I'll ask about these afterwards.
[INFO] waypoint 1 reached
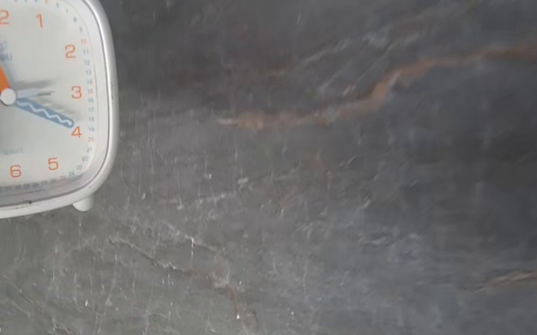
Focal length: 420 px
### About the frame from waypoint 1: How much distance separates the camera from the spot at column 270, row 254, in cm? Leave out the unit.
26.4

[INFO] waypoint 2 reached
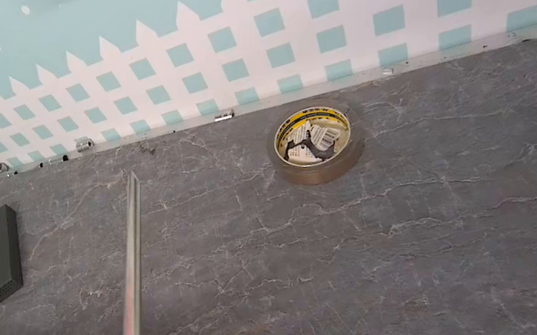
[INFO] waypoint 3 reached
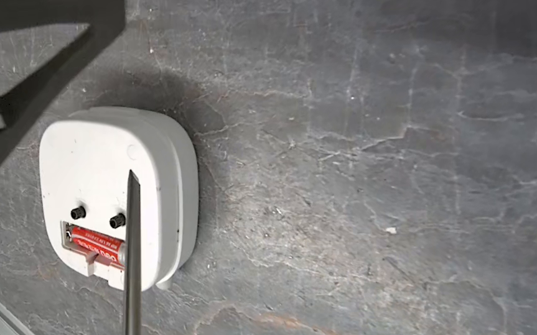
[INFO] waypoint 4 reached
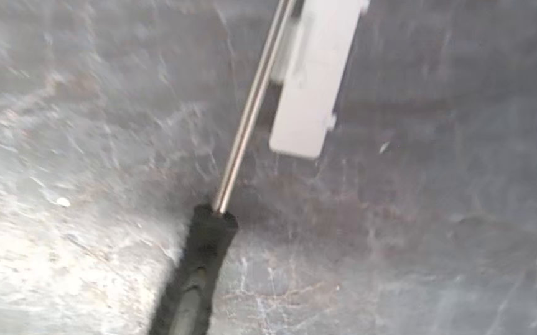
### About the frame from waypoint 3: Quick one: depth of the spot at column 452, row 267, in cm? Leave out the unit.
19.8

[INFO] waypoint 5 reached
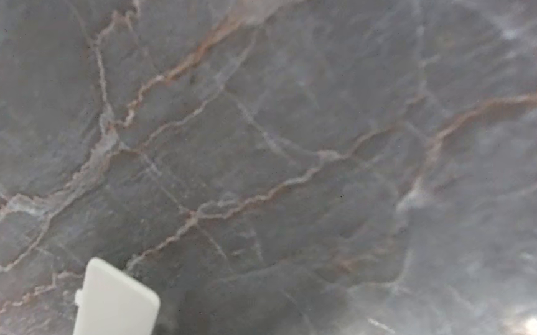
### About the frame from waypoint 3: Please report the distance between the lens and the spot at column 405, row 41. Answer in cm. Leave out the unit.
18.6

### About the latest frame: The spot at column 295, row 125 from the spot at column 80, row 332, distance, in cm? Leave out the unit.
6.3

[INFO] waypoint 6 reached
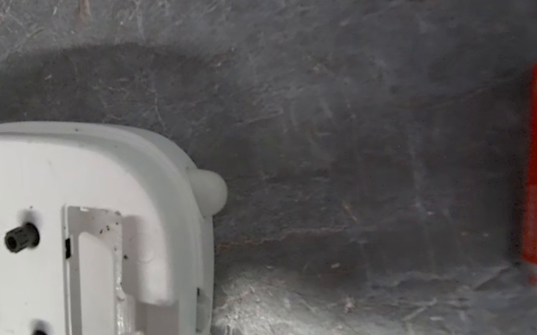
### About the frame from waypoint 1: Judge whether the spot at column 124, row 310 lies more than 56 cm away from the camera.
No.

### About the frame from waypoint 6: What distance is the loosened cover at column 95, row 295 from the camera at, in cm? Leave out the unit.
9.3

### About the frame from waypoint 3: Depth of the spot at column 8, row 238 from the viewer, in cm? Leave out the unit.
30.9

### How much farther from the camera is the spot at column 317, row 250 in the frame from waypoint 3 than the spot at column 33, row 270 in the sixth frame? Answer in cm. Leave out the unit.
12.2

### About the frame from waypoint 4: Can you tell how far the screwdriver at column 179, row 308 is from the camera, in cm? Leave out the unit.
14.6

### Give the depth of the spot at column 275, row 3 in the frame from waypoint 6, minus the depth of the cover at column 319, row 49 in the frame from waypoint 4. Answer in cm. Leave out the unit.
-2.4

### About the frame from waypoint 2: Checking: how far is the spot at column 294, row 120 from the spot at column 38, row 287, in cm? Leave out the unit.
41.1

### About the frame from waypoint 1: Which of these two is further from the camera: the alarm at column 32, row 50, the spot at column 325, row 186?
spot at column 325, row 186

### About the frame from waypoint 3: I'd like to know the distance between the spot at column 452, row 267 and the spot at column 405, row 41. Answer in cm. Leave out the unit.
8.5

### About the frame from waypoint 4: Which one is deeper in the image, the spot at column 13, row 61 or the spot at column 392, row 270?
spot at column 392, row 270

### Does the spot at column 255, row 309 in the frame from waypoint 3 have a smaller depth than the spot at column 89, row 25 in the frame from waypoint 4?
No.

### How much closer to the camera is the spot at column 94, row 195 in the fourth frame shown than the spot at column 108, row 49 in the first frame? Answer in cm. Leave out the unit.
4.0

